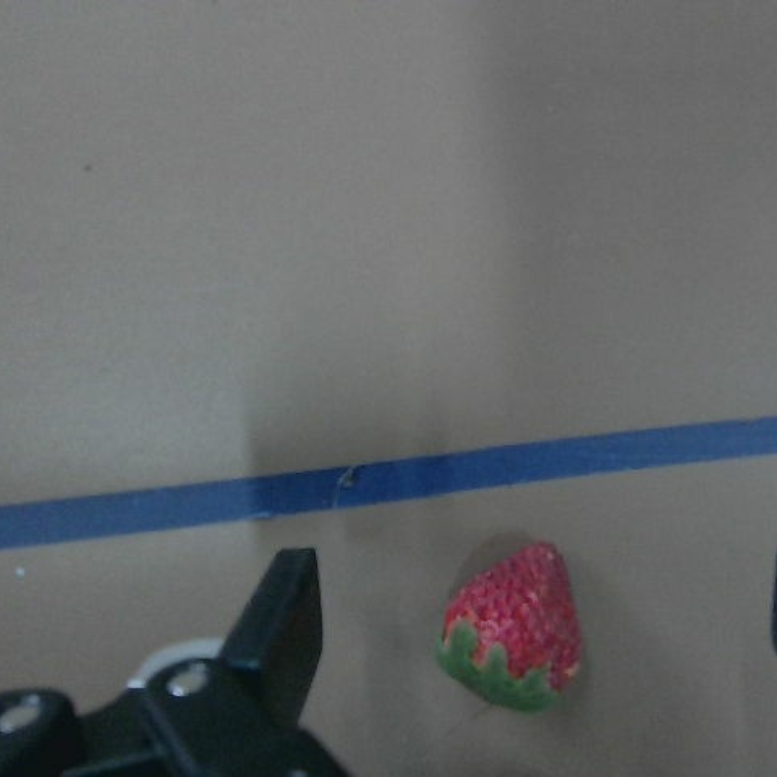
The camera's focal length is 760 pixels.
(1) What is the vertical displacement of the small red strawberry from the gripper axis in the gripper's own frame?
Solution: Down: 1.2 cm
(2) Could you tell me how far to the left or right the small red strawberry is from the fingers?
Solution: Left: 0.7 cm
